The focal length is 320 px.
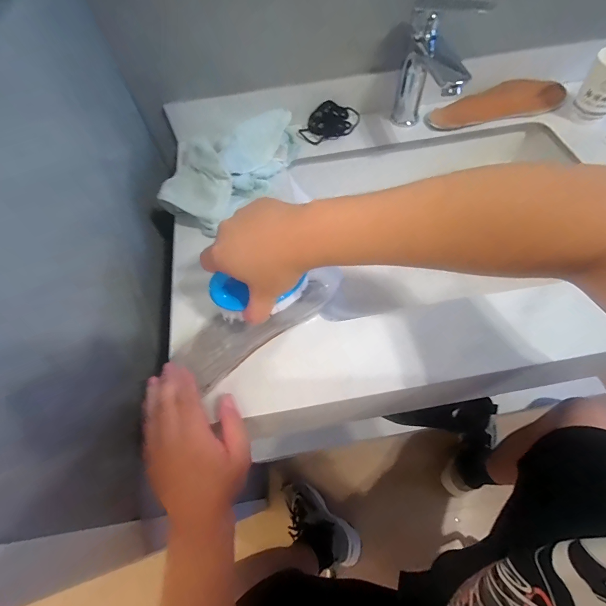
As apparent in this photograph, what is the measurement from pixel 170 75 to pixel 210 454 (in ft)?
2.42

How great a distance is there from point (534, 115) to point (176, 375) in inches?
27.03

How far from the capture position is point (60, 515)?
0.28 metres

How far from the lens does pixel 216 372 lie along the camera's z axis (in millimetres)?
350

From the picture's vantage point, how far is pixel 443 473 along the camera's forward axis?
99.3 cm

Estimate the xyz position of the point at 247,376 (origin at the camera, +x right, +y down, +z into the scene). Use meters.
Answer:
(-0.061, 0.080, 0.351)

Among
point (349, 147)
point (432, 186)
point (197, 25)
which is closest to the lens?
point (432, 186)

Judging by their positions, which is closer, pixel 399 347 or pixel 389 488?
pixel 399 347

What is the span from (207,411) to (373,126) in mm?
532

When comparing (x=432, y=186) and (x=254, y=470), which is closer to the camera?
(x=432, y=186)

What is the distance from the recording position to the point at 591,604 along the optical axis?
214 mm

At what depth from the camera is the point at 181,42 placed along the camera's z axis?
25.39 inches

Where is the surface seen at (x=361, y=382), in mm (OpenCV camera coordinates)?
(63, 86, 350)

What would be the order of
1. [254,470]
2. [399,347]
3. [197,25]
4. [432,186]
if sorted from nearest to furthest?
1. [432,186]
2. [399,347]
3. [197,25]
4. [254,470]

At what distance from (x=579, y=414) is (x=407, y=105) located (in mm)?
690

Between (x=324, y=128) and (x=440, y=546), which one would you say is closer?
(x=324, y=128)

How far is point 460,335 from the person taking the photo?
368 mm

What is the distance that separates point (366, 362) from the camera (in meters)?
0.36

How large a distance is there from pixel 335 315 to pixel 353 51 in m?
0.53

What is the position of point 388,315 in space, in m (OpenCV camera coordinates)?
(0.101, 0.015, 0.382)

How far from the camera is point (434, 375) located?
34.9 centimetres

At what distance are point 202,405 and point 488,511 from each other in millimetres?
1011

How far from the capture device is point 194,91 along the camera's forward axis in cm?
69.4
